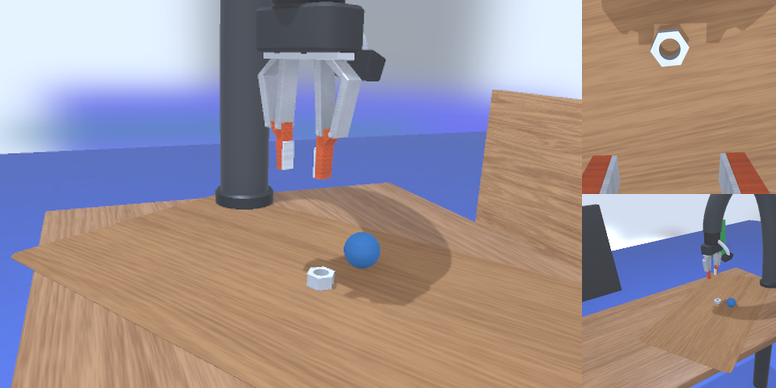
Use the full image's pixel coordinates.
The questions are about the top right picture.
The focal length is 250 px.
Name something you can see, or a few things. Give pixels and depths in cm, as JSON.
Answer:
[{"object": "nut", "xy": [672, 58], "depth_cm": 19.7}]

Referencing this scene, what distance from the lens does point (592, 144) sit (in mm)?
233

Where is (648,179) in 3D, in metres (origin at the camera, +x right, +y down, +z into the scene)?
(-0.030, 0.083, 0.253)

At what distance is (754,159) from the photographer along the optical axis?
0.828ft

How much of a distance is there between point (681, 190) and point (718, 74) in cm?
12.8

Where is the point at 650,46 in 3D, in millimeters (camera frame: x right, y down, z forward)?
(-23, -40, 202)

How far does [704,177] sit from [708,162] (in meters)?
0.02

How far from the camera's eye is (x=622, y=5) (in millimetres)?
189

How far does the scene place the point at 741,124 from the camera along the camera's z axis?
0.774 feet

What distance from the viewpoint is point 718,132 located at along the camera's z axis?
23.8 cm

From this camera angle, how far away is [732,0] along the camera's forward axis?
19.4cm

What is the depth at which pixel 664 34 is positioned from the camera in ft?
0.61

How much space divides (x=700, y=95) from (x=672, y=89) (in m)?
0.03

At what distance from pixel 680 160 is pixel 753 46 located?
0.12m

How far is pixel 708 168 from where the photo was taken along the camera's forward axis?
0.25 metres
